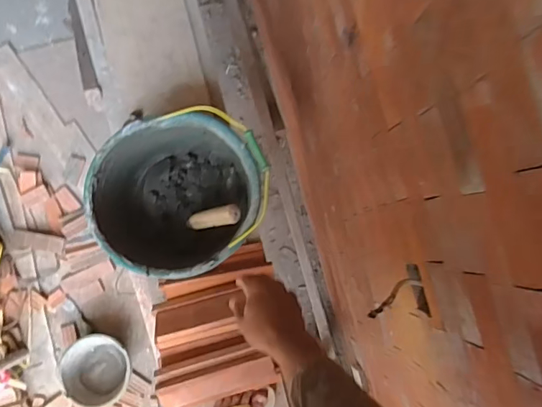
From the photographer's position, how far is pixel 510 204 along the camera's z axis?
495 mm

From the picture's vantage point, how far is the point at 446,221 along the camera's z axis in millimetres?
662

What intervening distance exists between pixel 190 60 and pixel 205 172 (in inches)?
10.70

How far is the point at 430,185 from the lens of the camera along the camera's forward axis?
684 millimetres

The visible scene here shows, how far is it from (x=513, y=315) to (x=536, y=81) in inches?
11.41

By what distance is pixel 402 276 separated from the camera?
0.935 m

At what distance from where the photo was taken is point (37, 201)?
6.422 ft

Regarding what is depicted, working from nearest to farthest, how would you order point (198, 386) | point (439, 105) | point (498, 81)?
point (498, 81) < point (439, 105) < point (198, 386)

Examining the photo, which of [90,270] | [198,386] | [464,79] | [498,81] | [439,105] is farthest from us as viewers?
[90,270]

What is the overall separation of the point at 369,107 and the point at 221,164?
1.098 ft

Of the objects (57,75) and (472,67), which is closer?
(472,67)

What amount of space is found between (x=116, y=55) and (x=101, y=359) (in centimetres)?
131.1

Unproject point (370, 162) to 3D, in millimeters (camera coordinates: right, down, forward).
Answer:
(201, -83, 914)

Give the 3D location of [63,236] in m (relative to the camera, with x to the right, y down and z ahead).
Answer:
(-0.890, 0.144, 1.944)

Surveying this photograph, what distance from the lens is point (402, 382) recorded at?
3.716 ft

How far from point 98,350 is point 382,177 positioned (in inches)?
61.33

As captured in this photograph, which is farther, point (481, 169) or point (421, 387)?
point (421, 387)

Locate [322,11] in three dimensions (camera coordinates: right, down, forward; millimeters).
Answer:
(114, -426, 1003)

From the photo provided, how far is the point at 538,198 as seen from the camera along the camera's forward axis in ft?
1.457

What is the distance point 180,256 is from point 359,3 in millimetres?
602

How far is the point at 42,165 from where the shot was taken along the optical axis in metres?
1.983

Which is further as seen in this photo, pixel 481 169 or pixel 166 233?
pixel 166 233

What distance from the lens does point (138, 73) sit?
1.032 metres
